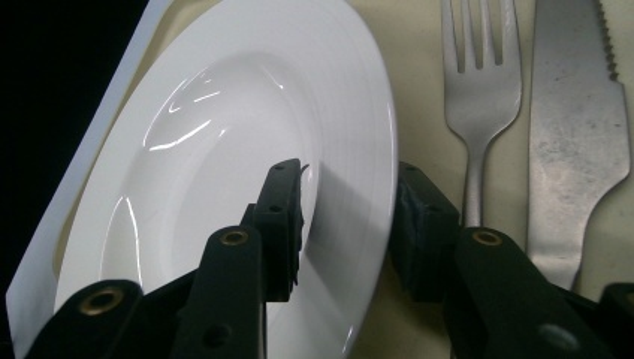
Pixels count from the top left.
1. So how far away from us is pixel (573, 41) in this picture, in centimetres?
9.4 cm
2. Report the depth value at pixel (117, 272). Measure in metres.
0.177 m
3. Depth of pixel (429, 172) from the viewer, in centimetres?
11.0 cm
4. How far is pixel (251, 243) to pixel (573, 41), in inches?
4.2 in
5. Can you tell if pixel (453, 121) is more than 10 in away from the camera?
no
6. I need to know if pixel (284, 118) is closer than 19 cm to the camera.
yes
